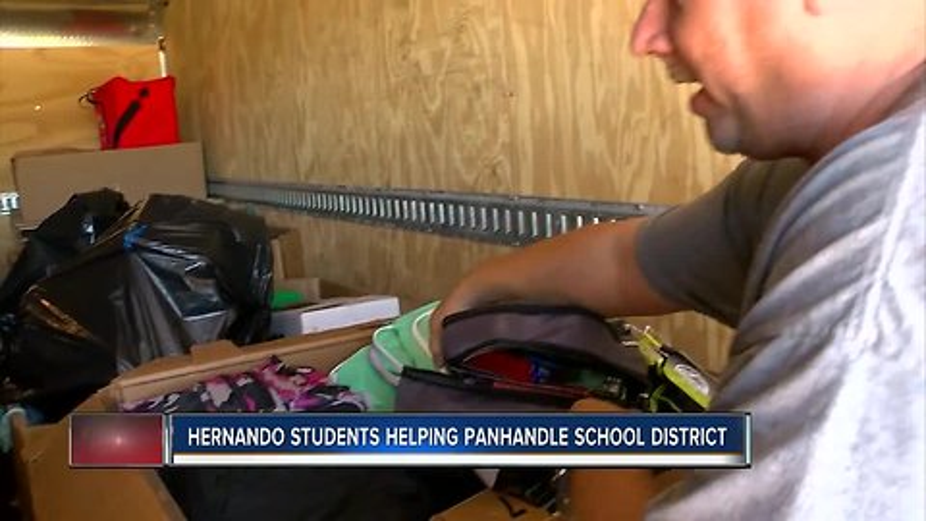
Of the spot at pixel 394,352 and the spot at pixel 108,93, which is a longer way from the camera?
the spot at pixel 108,93

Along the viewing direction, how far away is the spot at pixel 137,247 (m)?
2.8 m

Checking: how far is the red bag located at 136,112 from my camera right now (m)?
4.7 m

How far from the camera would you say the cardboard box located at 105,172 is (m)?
4.4 m

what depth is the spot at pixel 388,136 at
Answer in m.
3.2 m

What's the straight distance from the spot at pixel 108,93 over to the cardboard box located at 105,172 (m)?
0.3 m

